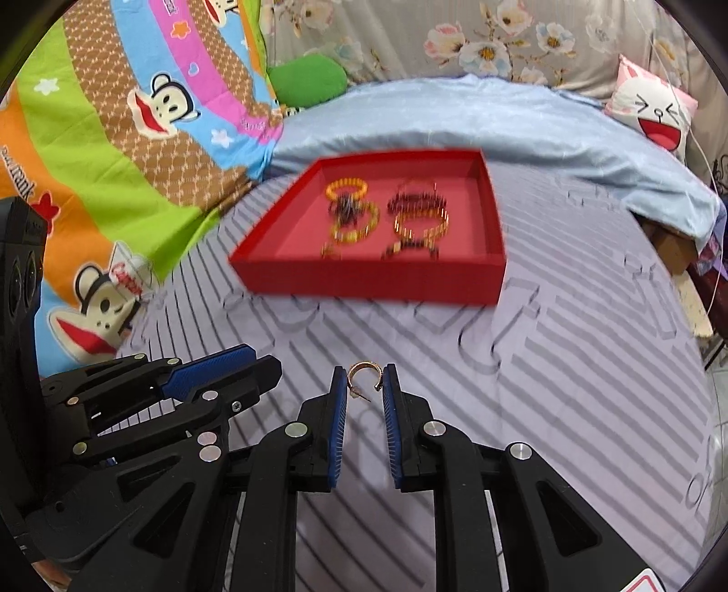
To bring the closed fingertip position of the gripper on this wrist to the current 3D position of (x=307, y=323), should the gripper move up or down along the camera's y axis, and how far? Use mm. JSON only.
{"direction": "up", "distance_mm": 22}

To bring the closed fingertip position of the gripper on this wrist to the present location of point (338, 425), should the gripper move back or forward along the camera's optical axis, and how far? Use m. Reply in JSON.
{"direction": "back", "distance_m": 0.045}

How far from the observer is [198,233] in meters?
0.429

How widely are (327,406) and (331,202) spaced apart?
1.074 ft

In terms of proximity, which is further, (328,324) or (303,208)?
(303,208)

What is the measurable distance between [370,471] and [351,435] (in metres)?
0.028

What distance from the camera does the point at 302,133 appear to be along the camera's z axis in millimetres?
572

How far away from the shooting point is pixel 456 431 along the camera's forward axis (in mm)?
75

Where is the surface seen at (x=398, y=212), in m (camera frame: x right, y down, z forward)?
(0.038, -0.110, 0.316)

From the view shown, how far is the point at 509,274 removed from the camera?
0.227m

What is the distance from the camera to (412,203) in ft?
1.033

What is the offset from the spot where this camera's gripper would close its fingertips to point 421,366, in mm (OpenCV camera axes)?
(38, 5, 63)

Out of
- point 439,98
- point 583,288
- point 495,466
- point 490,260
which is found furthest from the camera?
point 439,98

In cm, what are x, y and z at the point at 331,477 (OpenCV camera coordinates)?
(-0.9, 4.6, 6.6)

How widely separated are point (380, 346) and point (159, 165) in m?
0.543

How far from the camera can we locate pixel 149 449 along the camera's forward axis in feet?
0.201

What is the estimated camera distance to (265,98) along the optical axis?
2.245 feet

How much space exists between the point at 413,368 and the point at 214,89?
2.696 ft

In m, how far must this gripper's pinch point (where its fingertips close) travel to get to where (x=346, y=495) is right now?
0.082

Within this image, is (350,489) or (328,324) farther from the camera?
(328,324)

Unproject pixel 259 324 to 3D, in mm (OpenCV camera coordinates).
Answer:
(-100, 16, 251)

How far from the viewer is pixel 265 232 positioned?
29.3 cm

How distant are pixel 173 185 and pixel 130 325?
11.05 inches

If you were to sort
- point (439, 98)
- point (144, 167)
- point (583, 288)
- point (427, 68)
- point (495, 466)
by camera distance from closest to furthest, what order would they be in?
1. point (495, 466)
2. point (583, 288)
3. point (144, 167)
4. point (439, 98)
5. point (427, 68)

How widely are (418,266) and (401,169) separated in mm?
240

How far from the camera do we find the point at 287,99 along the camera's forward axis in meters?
0.847
